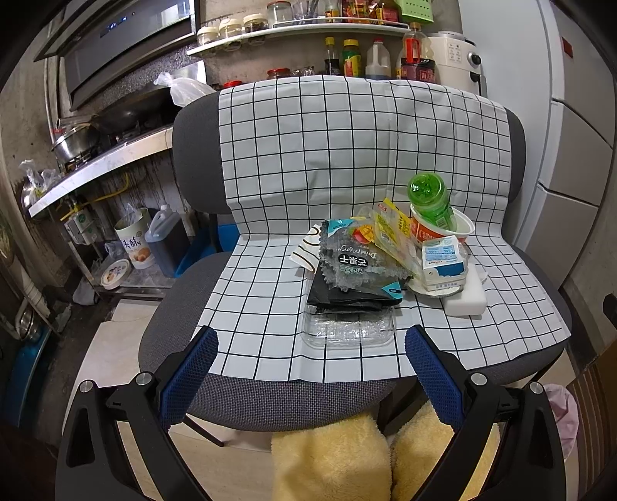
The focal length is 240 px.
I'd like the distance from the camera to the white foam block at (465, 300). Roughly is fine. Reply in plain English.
Approximately 298 millimetres.
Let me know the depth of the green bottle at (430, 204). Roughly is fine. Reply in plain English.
It's about 325 millimetres away.
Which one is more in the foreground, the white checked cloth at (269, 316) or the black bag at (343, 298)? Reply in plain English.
The black bag is in front.
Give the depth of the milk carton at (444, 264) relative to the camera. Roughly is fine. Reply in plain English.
Maybe 309 millimetres.
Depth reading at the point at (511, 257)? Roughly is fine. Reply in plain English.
414 millimetres, roughly.
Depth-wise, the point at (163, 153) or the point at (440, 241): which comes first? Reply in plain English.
the point at (440, 241)
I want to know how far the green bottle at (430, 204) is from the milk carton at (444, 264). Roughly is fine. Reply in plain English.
I get 94 millimetres.
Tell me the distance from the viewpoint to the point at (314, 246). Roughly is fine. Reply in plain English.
About 453 millimetres from the camera.
